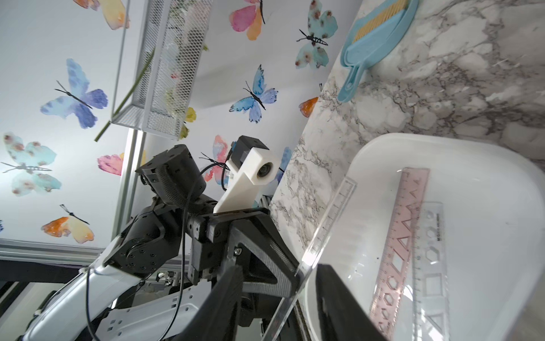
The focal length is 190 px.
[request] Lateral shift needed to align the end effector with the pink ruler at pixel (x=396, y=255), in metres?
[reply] 0.145 m right.
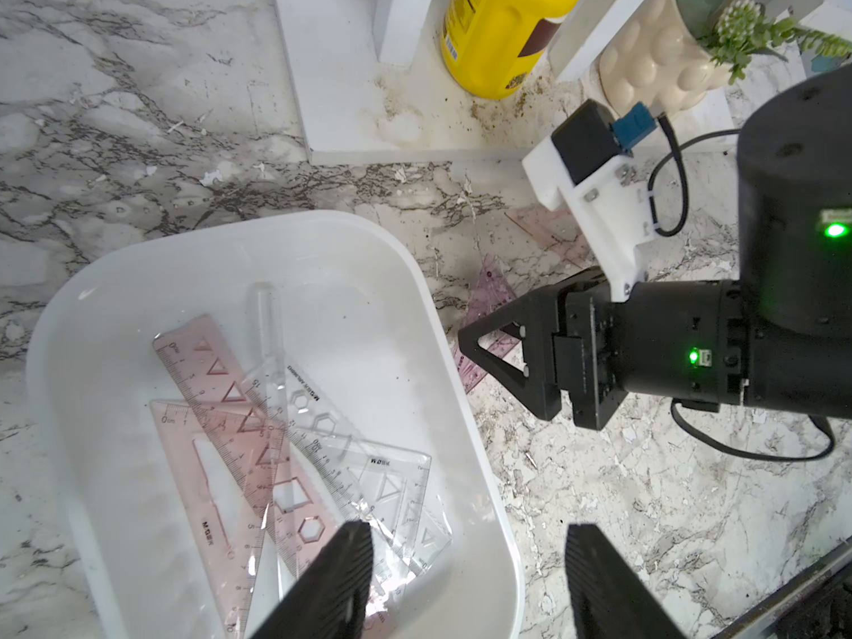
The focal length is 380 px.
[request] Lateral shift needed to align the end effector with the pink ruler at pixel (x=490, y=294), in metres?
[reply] 0.019 m right.
